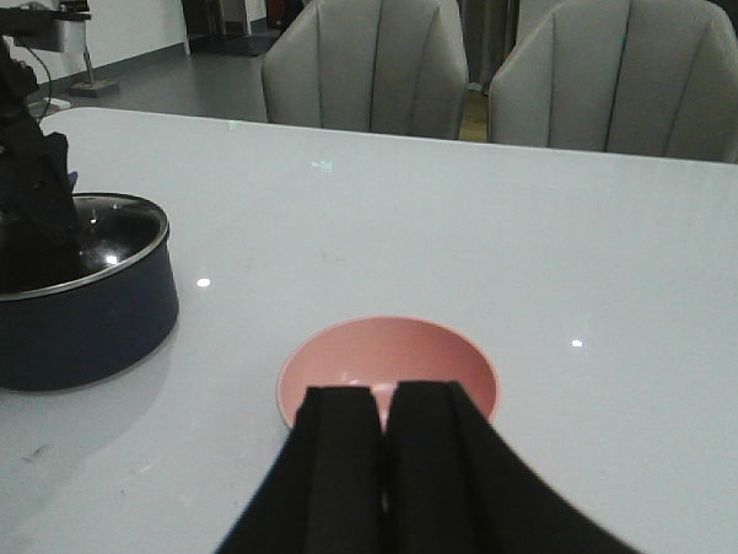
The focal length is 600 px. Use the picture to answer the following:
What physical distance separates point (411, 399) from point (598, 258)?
0.55 meters

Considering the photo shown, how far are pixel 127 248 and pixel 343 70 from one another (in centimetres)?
103.7

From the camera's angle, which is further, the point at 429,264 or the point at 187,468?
the point at 429,264

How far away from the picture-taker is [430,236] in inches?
25.80

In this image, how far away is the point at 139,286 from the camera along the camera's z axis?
0.44 meters

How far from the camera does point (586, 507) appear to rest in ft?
1.17

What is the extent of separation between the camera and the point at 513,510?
0.08 meters

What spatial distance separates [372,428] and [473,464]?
1.8 cm

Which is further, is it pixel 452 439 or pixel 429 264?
pixel 429 264

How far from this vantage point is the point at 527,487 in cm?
8.1

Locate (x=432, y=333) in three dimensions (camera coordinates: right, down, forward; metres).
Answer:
(0.044, 0.039, 0.418)

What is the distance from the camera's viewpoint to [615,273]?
1.909ft

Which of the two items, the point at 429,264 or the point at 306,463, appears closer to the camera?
the point at 306,463

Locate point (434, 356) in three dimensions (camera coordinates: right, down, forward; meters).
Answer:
(0.045, 0.055, 0.418)

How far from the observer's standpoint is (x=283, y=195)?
756 mm

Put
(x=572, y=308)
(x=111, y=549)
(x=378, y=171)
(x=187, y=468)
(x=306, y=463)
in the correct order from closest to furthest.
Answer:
1. (x=306, y=463)
2. (x=111, y=549)
3. (x=187, y=468)
4. (x=572, y=308)
5. (x=378, y=171)

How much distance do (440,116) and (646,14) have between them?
0.44 meters

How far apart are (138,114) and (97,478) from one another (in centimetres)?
83.2

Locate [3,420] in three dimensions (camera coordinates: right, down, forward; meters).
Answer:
(-0.254, 0.099, 0.425)

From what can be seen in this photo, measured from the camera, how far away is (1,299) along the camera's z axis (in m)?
0.39

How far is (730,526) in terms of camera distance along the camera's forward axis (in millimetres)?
346

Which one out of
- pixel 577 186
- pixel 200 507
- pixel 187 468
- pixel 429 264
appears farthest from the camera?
pixel 577 186

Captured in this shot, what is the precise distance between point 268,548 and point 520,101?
4.048 ft
